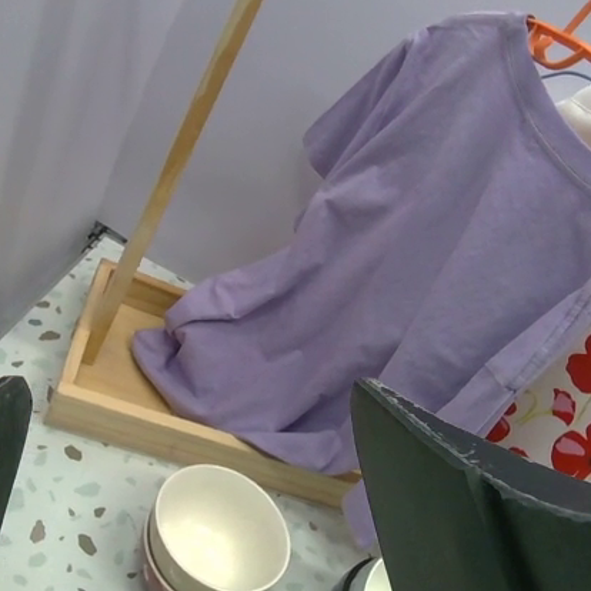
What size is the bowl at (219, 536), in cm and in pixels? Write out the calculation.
Actual span ≈ 11.2 cm
Opposite edges: (163, 484), (267, 588)
Apparent span = √((267 - 163)² + (588 - 484)²) = 147 px
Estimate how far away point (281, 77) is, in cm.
71.2
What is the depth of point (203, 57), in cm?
72.4
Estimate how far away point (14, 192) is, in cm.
53.2
